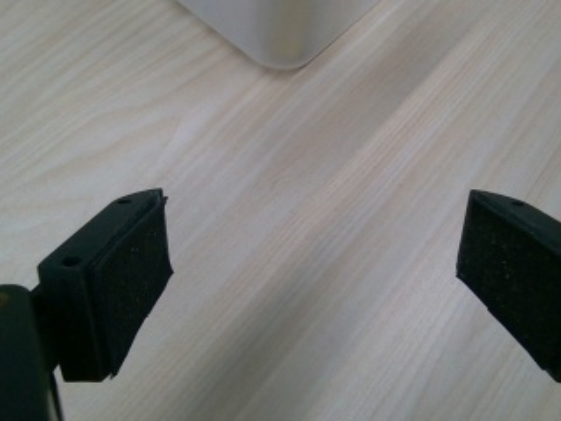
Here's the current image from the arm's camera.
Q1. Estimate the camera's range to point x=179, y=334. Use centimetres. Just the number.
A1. 15.5

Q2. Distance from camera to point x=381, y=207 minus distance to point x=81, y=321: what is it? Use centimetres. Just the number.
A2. 11.5

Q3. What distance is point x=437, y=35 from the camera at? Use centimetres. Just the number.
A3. 23.0

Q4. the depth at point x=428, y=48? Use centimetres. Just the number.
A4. 22.5

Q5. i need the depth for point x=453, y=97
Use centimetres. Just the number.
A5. 21.4

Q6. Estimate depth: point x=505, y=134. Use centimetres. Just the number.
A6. 20.8

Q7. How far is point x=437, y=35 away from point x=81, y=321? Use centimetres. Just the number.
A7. 24.4

